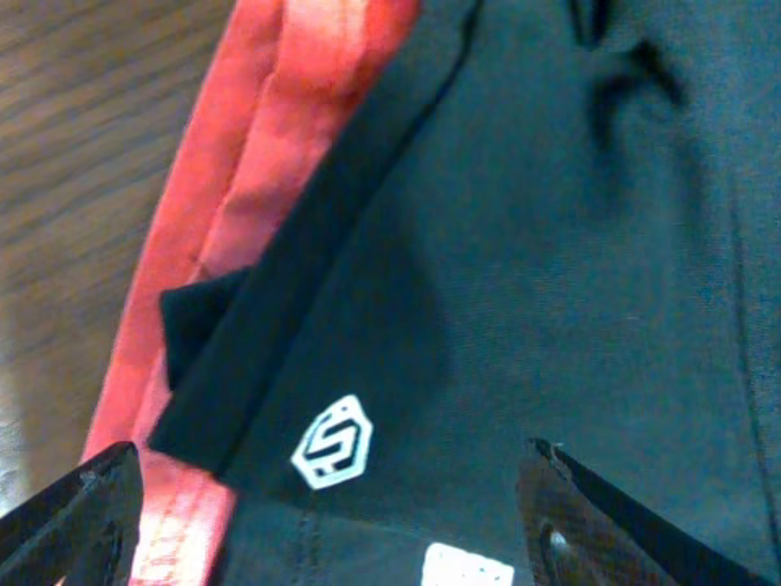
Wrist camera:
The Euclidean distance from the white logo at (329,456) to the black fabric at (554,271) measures 7 cm.
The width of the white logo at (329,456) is 2 cm.
